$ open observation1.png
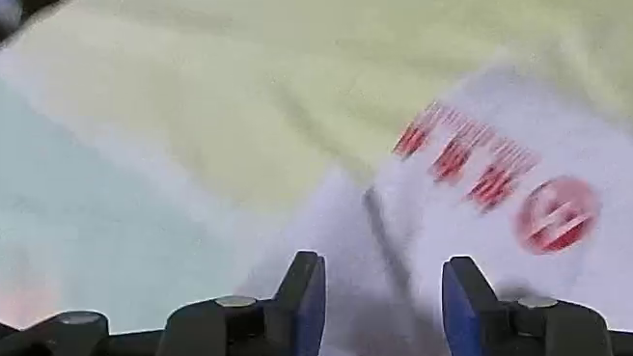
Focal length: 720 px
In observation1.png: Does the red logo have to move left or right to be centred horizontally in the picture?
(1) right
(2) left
2
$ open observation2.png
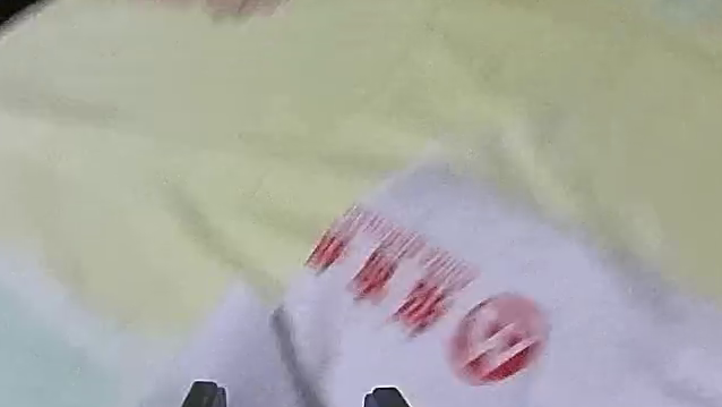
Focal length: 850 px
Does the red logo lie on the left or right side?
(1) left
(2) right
2
